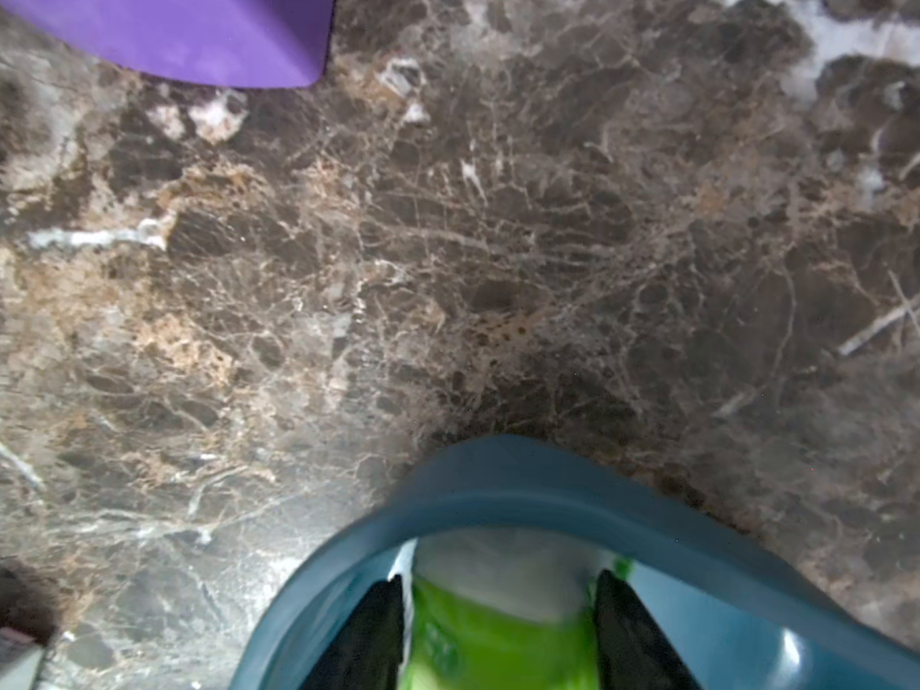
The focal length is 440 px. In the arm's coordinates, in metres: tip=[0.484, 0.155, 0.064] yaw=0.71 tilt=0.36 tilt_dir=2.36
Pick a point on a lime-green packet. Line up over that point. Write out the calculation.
Lime-green packet: at (497, 649)
Where the gripper would land: (496, 595)
Gap right in the image ≈ 0.001 m
Gap up in the image ≈ 0.002 m
Image right, in the arm's axes = (cos(yaw), sin(yaw)) = (cos(0.71), sin(0.71)) = (0.758, 0.652)
Image up, in the arm's axes = (-sin(yaw), cos(yaw)) = (-0.652, 0.758)
Move = gap right × image right + gap up × image up = 0.001 × (0.758, 0.652) + 0.002 × (-0.652, 0.758) = (-0.001, 0.002) m
Goal = tip + move = (0.484, 0.155) + (-0.001, 0.002) = (0.483, 0.157) m
Length of the move = √((-0.001)² + 0.002²) = 0.002 m
Lined up to begin with (within 0.02 m)? 0.002 < 0.02, so yes
